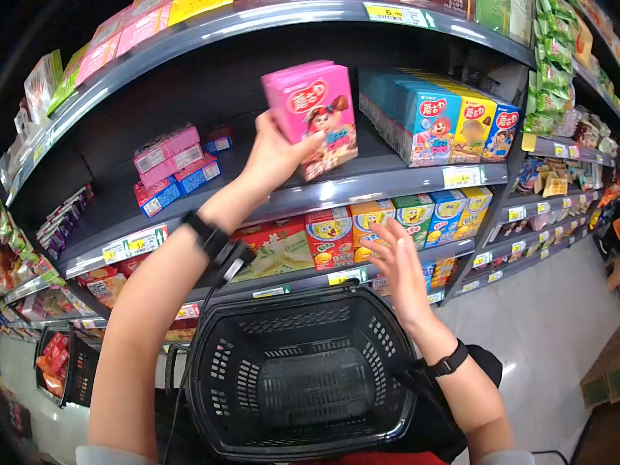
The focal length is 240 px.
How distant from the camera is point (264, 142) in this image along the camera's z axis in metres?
0.267

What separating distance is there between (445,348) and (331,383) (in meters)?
0.575

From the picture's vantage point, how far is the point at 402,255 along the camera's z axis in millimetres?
248

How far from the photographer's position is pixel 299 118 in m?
0.252

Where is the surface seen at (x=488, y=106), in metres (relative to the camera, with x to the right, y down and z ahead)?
(0.298, -0.226, 0.280)

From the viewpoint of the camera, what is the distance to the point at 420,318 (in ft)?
0.776

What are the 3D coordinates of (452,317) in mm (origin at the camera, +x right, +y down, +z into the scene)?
(568, 332, 784)

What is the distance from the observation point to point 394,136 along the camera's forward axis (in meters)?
0.399

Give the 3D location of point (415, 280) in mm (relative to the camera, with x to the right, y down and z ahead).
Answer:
(116, 52, 241)

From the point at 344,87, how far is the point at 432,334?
1.011ft

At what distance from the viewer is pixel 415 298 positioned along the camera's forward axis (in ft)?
0.774

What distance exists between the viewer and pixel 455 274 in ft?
2.346

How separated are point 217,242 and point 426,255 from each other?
63.9 cm

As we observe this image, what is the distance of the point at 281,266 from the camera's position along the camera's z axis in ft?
1.817

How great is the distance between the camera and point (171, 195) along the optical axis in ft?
1.295

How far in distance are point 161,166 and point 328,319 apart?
53.0cm
